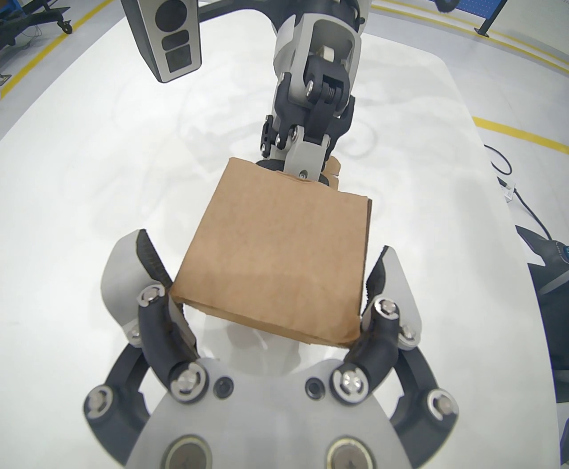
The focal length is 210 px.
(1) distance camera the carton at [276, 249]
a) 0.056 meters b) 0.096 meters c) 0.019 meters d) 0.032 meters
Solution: b)
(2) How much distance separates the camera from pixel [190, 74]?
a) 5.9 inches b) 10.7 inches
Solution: b)
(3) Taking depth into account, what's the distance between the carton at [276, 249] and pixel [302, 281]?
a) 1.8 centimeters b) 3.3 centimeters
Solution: a)
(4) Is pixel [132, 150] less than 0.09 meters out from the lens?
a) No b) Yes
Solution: a)
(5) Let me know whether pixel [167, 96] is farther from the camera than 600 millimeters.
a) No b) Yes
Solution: a)
